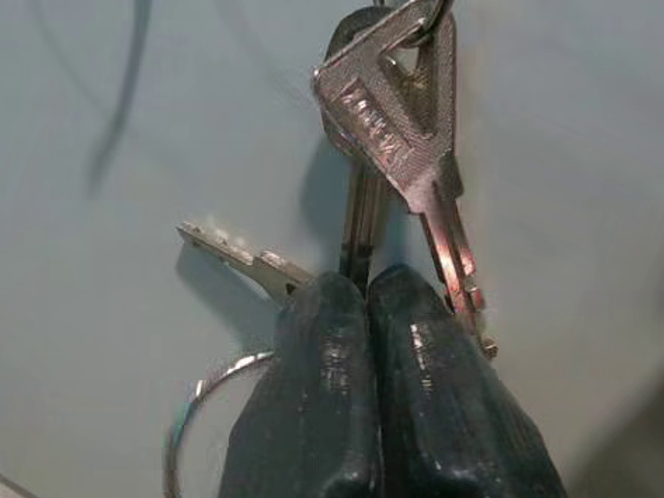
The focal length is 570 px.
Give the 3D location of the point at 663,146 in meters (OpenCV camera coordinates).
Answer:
(0.049, -0.015, 0.086)

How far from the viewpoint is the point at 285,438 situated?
62 millimetres

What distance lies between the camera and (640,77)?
8.5 cm

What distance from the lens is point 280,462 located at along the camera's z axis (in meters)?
0.060

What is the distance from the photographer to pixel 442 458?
60 mm

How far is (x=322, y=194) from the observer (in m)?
0.110

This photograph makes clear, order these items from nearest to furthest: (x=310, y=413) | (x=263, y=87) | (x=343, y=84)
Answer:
(x=310, y=413)
(x=343, y=84)
(x=263, y=87)

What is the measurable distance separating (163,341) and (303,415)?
0.082m

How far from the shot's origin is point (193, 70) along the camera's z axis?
119mm

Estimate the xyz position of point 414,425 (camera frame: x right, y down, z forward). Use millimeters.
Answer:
(9, 20, 64)

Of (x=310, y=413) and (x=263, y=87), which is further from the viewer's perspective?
(x=263, y=87)

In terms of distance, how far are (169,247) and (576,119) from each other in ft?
0.291

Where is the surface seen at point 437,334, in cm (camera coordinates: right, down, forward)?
(1.4, 1.1, 7.6)

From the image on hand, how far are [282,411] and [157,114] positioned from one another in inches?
3.31

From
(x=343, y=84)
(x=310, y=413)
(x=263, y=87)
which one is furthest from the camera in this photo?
(x=263, y=87)

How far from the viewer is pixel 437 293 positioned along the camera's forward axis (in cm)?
9.2

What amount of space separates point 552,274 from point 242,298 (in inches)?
2.49

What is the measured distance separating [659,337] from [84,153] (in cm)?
12.7

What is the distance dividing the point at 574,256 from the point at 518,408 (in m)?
0.034

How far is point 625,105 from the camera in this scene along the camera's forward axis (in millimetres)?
87

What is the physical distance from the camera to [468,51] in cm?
9.3

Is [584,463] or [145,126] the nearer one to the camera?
[584,463]
